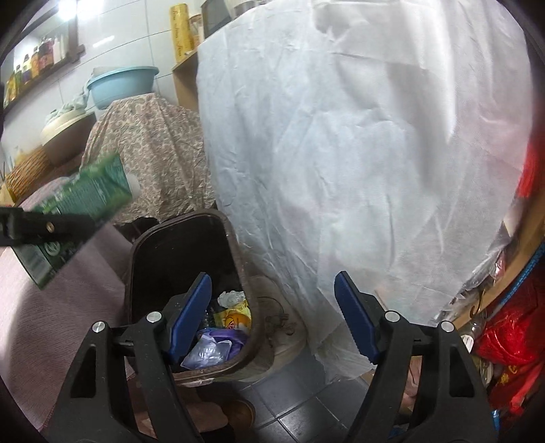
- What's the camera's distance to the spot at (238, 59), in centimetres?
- About 29.7cm
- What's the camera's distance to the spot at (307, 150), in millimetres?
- About 221mm
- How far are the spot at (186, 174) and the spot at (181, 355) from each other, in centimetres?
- About 86.6cm
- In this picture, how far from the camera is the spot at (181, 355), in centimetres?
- About 6.1cm
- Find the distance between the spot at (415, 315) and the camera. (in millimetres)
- About 167mm
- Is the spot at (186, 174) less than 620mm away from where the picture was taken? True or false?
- False
